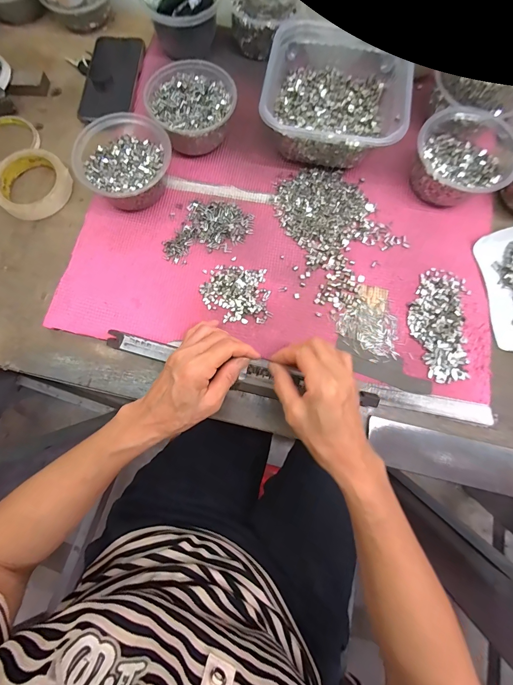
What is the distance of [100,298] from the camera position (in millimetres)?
371

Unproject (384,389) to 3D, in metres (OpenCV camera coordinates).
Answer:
(0.144, 0.051, 0.376)

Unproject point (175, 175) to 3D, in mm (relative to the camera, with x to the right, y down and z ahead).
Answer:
(-114, -233, 410)

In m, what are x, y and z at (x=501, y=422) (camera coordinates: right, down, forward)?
(0.278, 0.088, 0.391)

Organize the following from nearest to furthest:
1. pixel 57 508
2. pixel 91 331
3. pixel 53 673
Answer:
pixel 53 673 < pixel 57 508 < pixel 91 331

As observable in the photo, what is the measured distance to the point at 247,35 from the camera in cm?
42.6

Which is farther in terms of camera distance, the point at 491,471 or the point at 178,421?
the point at 491,471

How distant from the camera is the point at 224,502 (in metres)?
0.531

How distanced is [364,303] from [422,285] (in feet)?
0.252

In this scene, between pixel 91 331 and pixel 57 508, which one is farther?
pixel 91 331

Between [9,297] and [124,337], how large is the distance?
16.9cm

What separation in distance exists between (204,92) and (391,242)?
31.9 cm

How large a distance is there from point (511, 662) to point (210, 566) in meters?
0.415

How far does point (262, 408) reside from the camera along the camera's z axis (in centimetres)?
37.4

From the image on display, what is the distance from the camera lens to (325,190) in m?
0.412

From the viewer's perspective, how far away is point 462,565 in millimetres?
549

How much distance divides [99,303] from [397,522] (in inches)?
15.06

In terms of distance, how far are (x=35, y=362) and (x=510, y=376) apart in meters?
0.571

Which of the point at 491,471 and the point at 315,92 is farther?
the point at 315,92

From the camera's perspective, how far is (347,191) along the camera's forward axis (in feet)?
1.365

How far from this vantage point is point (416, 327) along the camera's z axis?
387 mm

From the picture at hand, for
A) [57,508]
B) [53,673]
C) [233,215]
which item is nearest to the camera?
[53,673]

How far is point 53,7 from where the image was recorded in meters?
0.435
